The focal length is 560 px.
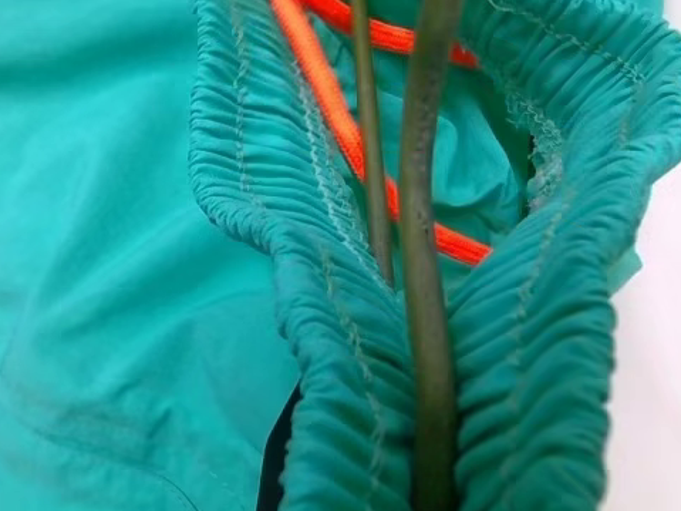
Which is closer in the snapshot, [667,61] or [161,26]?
[667,61]

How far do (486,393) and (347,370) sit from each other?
0.056ft

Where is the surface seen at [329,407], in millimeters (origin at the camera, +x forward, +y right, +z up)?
(63, -1, -17)

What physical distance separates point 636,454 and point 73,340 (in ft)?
0.503

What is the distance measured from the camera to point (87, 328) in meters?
0.119

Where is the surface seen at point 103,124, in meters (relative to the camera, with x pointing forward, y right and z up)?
(0.129, -0.055, 0.030)

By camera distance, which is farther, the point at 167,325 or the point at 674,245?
the point at 674,245

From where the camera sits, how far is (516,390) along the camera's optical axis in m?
0.067

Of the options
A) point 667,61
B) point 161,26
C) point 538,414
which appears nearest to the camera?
point 538,414

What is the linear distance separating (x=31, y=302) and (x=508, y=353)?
103 millimetres

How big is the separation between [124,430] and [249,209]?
5.7 cm

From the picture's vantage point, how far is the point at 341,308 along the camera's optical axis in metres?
0.071

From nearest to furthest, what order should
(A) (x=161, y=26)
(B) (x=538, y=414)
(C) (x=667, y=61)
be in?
(B) (x=538, y=414) → (C) (x=667, y=61) → (A) (x=161, y=26)

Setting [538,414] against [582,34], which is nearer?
[538,414]

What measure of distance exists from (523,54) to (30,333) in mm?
117

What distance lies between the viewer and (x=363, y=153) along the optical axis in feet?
0.371

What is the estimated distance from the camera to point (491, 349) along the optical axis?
0.225ft

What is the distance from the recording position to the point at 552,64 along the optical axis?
10.6 centimetres

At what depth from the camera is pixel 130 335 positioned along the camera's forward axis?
0.120m

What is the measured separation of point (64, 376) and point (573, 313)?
102 millimetres

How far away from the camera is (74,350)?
0.390 feet

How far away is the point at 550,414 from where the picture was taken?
6.5 centimetres

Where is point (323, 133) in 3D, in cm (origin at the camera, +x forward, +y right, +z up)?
(11.3, -0.3, 2.4)
